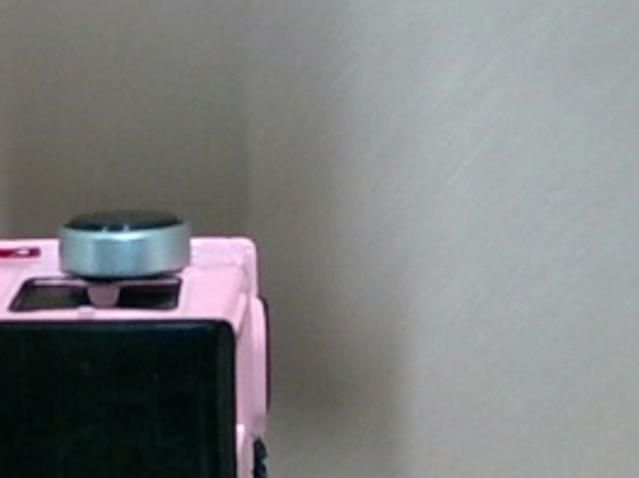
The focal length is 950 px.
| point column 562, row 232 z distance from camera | 0.203 meters. |
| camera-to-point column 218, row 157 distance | 0.197 meters. |
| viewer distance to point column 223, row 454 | 0.132 meters. |
